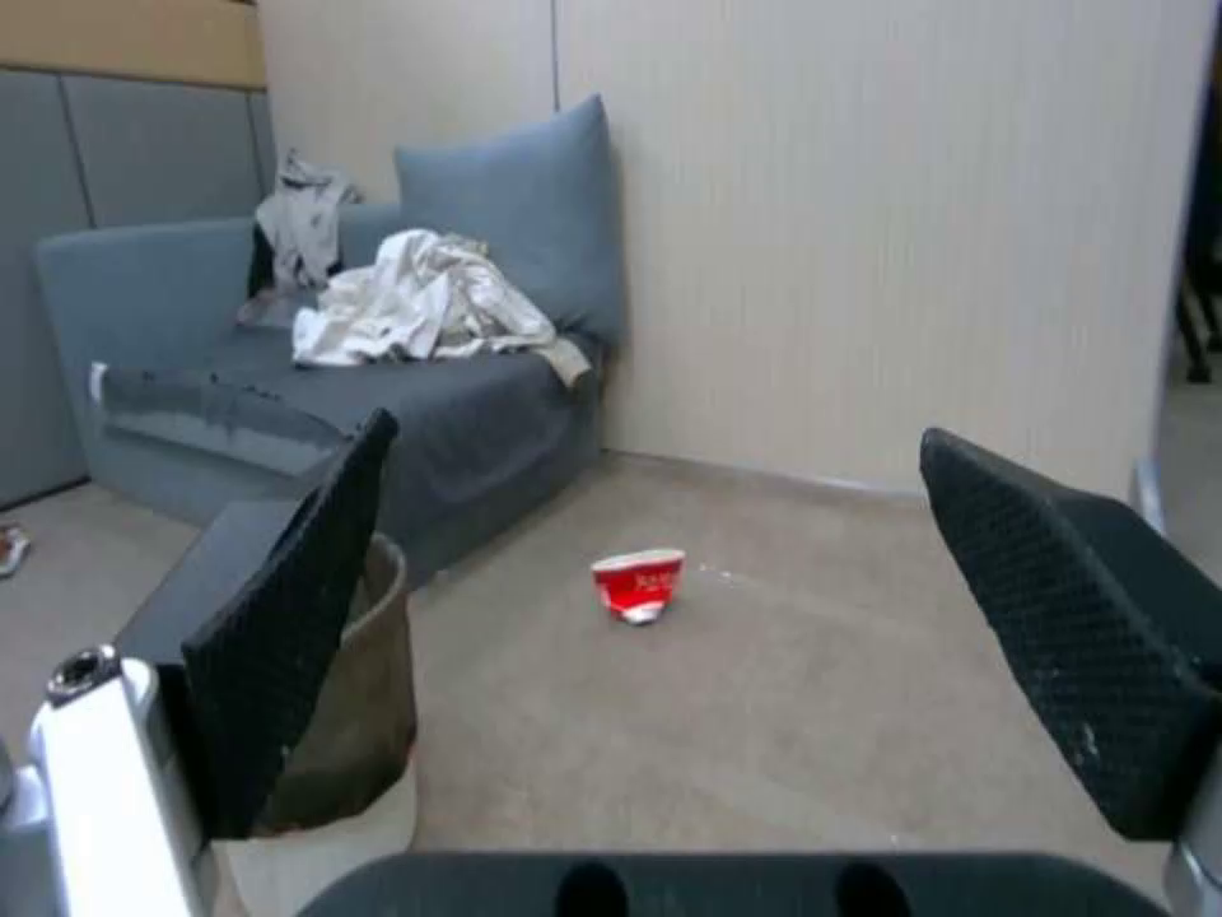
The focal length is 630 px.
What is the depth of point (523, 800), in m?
0.748
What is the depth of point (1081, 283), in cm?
112.8
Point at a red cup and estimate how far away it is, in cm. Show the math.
Pixel: (634, 583)
Opposite edges: (599, 595), (677, 581)
Apparent span = √((677 − 599)² + (595 − 581)²) = 79 px
Physical span ≈ 13.4 cm
Distance = focal length × physical span ÷ apparent span = 630 × 13.4 ÷ 79 = 106.9 cm
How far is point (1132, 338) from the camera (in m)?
1.108
